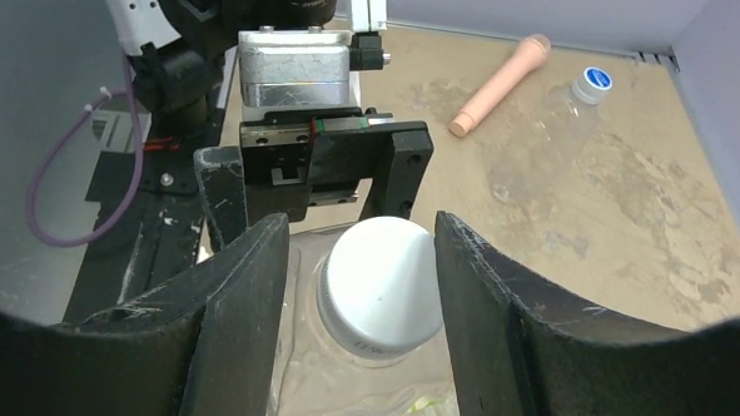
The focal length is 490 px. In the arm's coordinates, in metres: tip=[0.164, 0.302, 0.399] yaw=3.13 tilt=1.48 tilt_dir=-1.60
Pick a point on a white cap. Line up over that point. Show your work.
White cap: pixel (378, 287)
Spot straight below the gripper: (360, 223)
Gap right in the image: about 0.005 m
Gap up in the image: about -0.020 m
Image right, in the arm's axes = (cos(yaw), sin(yaw)) = (cos(3.13), sin(3.13)) = (-1.000, 0.012)
Image up, in the arm's axes = (-sin(yaw), cos(yaw)) = (-0.012, -1.000)
Move = gap right * image right + gap up * image up = 0.005 * (-1.000, 0.012) + (-0.020) * (-0.012, -1.000) = (-0.005, 0.020) m
New position = tip + move = (0.164, 0.302) + (-0.005, 0.020) = (0.159, 0.322) m
Distance to move = sqrt((-0.005)^2 + 0.020^2) = 0.021 m
Already lined up (within 0.02 m)? 0.021 >= 0.02, so no
